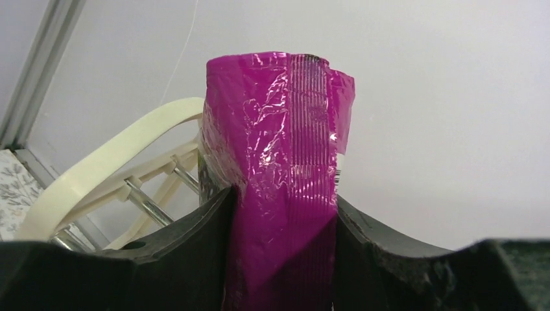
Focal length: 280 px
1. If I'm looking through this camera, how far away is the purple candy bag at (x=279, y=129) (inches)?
Looks like 4.6 in.
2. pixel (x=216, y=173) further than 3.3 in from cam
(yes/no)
Yes.
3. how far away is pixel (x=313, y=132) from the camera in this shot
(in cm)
About 11.8 cm from the camera.
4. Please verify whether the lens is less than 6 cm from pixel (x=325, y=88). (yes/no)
No.
